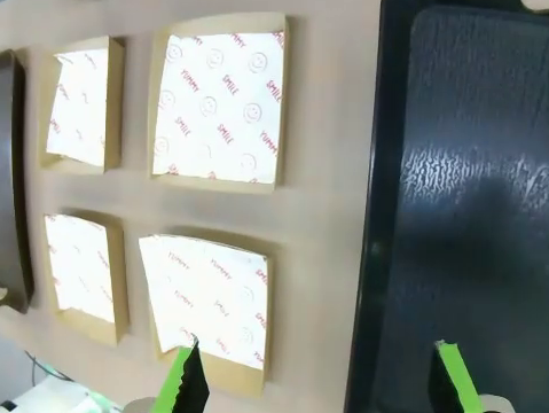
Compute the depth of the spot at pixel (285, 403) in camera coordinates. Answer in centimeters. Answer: Roughly 38.1 cm from the viewpoint.
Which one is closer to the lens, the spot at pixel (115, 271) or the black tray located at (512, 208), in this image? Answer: The black tray located at (512, 208).
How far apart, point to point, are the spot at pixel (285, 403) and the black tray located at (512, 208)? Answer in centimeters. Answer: It's about 27.9 cm.
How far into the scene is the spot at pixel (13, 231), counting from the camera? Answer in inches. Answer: Around 21.4 in.
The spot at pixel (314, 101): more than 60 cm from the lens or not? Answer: No
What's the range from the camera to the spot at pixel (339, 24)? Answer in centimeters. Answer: The spot at pixel (339, 24) sits about 30.4 cm away.
